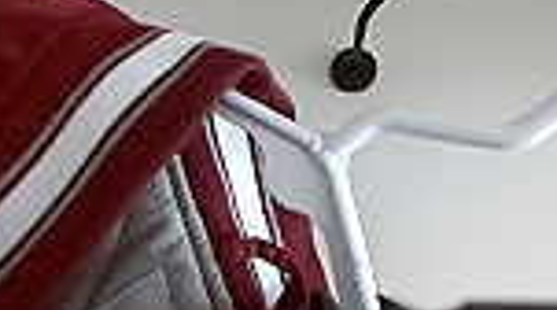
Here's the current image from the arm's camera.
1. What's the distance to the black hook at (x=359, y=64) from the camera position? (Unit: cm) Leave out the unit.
29.7
